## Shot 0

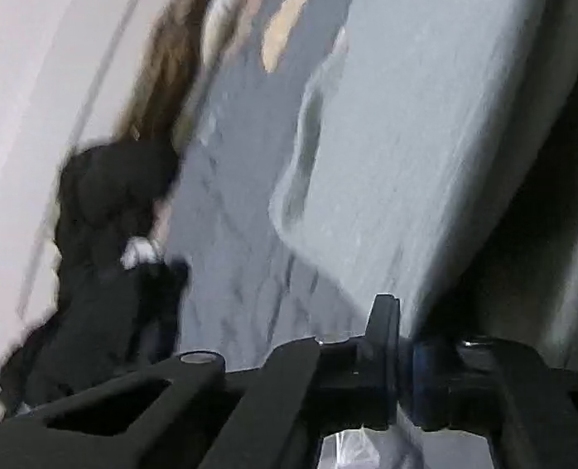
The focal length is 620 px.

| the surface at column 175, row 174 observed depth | 1.37 m |
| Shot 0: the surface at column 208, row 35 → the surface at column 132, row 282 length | 0.81 m |
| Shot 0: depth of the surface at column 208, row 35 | 1.41 m |
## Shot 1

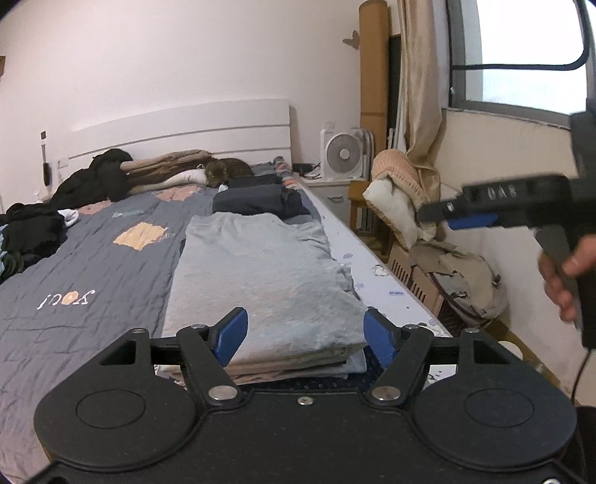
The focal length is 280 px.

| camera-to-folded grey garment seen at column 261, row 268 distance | 0.37 m |
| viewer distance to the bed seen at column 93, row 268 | 0.63 m |
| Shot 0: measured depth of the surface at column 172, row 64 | 1.43 m |
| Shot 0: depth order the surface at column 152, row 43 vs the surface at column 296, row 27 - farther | the surface at column 152, row 43 |
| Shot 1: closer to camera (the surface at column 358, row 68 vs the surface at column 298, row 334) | the surface at column 298, row 334 |
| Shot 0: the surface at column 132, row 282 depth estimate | 0.79 m |
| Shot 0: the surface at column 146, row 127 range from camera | 1.42 m |
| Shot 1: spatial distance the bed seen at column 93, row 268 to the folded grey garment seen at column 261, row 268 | 0.60 m |
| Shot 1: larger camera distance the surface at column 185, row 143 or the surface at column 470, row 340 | the surface at column 185, row 143 |
